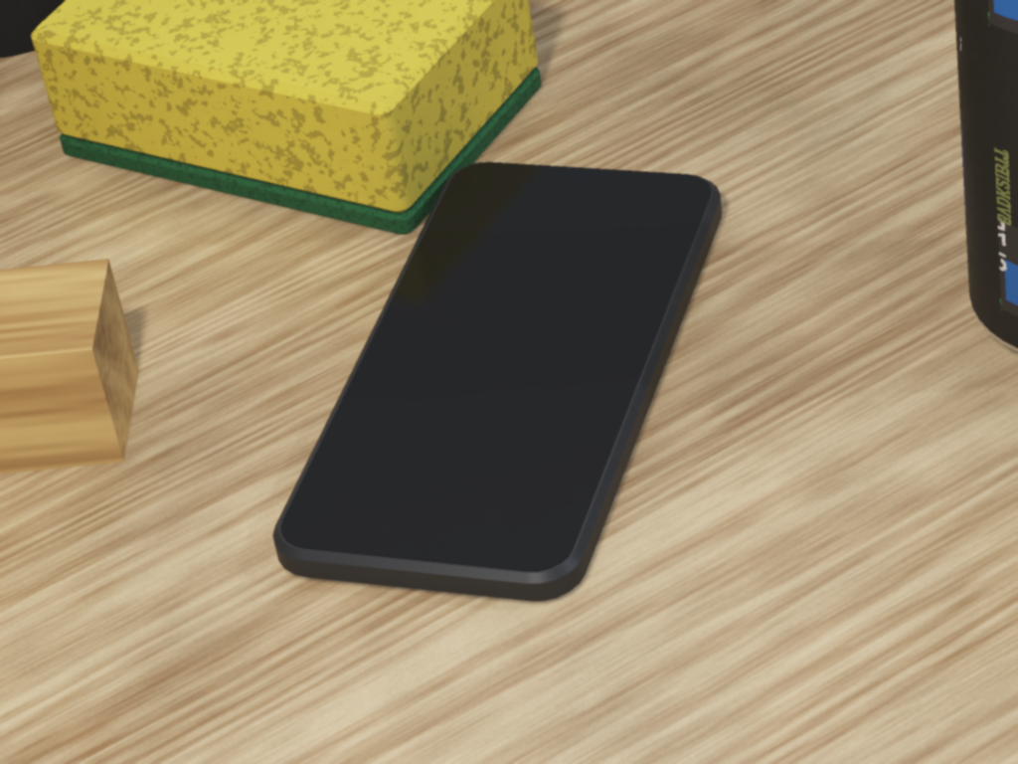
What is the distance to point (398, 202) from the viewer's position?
0.736 metres

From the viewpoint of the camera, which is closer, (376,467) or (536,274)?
(376,467)

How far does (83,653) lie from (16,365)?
6.9cm

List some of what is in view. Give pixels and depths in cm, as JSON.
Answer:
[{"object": "phone", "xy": [503, 383], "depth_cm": 68.2}]

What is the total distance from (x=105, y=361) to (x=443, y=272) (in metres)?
0.084

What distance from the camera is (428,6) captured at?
2.459 ft

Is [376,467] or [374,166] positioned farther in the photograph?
[374,166]

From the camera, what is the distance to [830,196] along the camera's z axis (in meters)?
0.732

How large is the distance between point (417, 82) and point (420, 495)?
11.9 cm

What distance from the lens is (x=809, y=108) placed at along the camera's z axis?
29.96 inches

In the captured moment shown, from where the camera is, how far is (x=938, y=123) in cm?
74.9

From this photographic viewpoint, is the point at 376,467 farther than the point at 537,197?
No

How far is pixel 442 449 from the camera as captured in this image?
667 mm

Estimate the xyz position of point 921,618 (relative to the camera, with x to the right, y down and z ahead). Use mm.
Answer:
(83, 47, 620)

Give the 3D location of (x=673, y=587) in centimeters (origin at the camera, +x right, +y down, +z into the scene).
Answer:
(3.4, 4.2, 63.6)

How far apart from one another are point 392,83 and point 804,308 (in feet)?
0.367

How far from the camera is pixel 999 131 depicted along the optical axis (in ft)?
2.093

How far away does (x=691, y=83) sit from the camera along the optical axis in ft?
2.548
